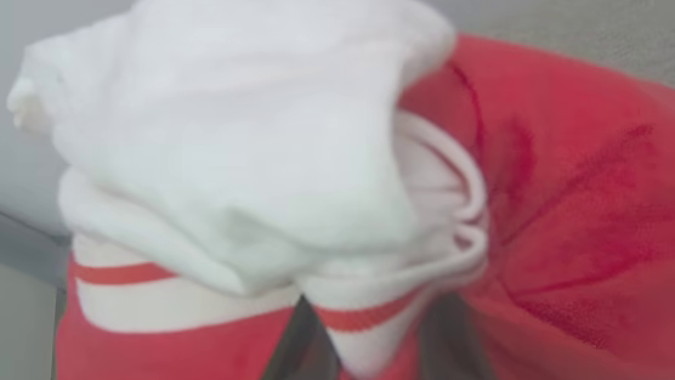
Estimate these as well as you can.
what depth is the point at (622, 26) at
12.2 inches or so.
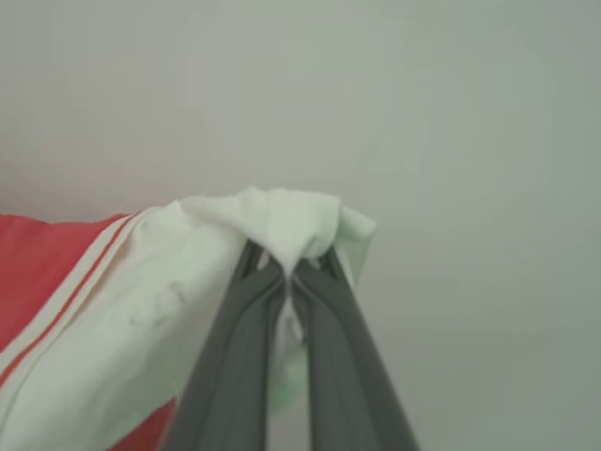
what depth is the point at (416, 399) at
14.0 inches or so.
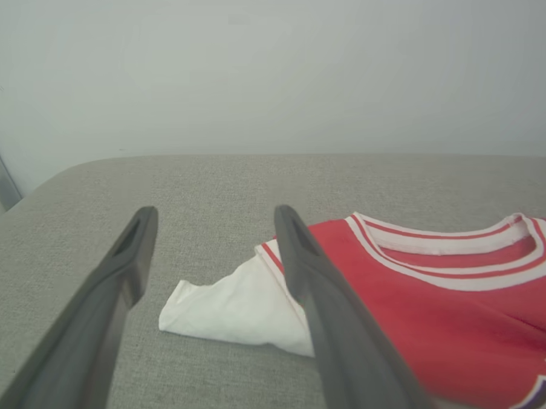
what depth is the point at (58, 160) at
25.3 inches or so.
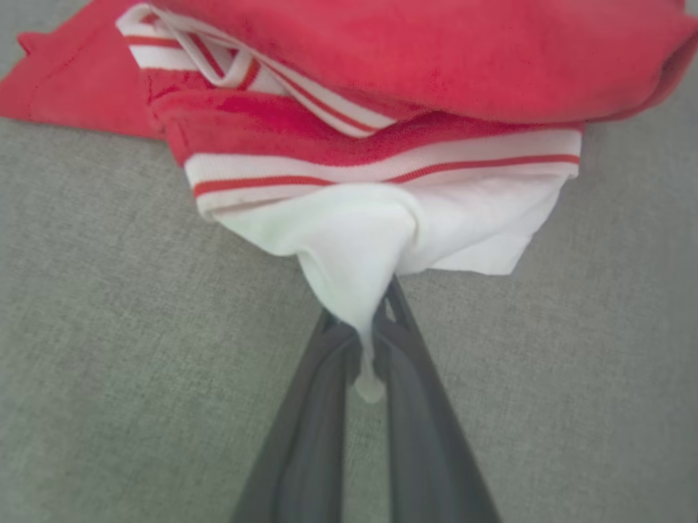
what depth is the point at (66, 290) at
5.7 inches or so.
